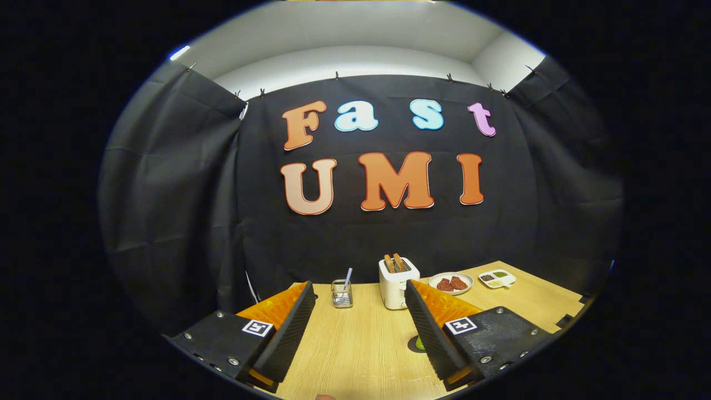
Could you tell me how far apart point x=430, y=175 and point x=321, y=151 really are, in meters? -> approx. 0.534m
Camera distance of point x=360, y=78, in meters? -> approx. 0.827m
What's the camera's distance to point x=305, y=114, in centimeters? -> approx. 83.4cm
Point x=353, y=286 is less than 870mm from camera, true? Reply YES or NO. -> YES
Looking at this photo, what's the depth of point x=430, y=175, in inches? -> approx. 31.6in
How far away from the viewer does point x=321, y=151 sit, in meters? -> approx. 0.823m
